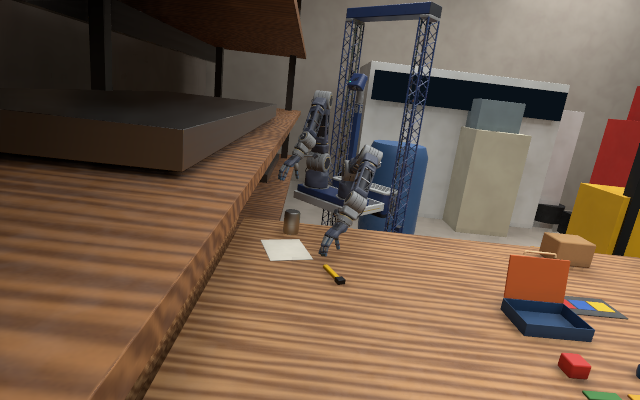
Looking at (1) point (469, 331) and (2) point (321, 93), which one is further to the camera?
(2) point (321, 93)

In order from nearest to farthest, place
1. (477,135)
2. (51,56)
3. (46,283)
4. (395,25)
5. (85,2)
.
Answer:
(46,283), (85,2), (51,56), (477,135), (395,25)

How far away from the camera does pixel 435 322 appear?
1.242m

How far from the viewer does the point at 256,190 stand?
10.797ft

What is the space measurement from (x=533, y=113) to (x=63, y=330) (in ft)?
18.017

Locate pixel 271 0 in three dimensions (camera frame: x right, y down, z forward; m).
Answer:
(-0.238, -0.981, 1.924)

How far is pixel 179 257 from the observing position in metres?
0.528

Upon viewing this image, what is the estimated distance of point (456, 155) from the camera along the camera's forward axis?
5033 mm

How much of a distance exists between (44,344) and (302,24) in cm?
624.4

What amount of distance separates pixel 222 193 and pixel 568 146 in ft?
18.342

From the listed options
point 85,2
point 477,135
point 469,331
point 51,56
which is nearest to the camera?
point 469,331

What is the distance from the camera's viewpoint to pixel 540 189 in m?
5.211

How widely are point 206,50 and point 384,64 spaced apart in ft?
6.891

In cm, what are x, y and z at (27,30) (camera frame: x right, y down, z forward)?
(-170.0, -98.5, 227.4)

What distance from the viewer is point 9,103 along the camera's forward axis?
1.011 meters

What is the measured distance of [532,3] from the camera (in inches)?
232.38

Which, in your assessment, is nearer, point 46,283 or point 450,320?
point 46,283

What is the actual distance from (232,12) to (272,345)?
6.753 ft

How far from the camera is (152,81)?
4103mm

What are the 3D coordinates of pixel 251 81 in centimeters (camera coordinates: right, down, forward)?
(-107.3, -185.5, 612.9)

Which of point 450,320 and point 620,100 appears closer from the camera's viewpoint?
point 450,320

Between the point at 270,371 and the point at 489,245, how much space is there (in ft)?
4.892

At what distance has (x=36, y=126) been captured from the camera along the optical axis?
894 mm
